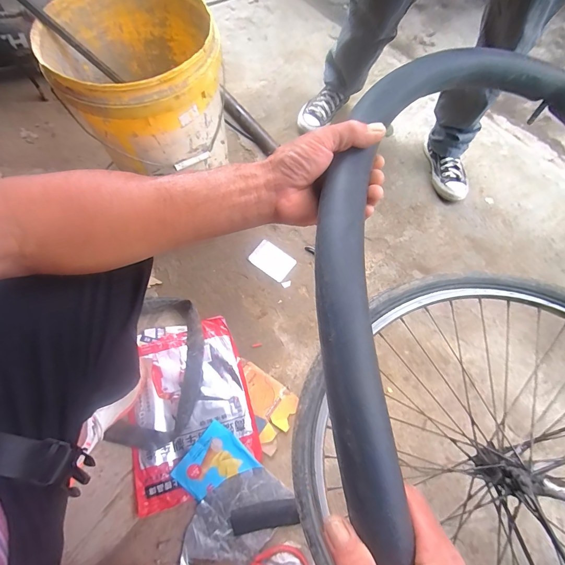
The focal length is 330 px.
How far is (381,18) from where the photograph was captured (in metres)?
0.697

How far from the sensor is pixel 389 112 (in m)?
0.378

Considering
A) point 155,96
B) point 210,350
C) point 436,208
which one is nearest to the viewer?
point 155,96

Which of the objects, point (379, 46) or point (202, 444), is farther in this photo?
point (379, 46)

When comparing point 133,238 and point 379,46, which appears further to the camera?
point 379,46

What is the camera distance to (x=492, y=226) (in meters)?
0.944

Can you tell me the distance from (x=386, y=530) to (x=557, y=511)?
0.695 meters

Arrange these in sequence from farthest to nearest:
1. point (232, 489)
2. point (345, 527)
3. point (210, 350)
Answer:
point (210, 350), point (232, 489), point (345, 527)

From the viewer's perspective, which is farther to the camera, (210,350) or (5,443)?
(210,350)

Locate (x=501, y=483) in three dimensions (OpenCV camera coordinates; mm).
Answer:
(285, 261, 429)

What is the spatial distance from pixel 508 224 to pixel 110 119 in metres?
1.032

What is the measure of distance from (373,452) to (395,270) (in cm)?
68.0

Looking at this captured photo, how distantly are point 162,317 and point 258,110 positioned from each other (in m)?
0.722

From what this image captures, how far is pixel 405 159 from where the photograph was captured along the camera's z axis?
1042 millimetres

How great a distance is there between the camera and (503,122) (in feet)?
4.272

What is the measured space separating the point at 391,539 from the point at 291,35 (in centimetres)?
155.7

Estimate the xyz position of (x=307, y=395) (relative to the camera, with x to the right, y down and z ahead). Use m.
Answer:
(0.038, 0.170, 0.500)

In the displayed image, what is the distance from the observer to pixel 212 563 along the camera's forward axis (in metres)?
0.575

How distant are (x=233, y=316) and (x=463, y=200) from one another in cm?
75.9

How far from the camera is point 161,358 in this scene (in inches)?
27.88

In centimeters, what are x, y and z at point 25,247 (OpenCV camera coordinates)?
(-21.7, -3.0, 27.8)

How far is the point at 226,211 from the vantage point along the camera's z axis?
1.052 feet

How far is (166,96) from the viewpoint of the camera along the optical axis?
1.838 ft
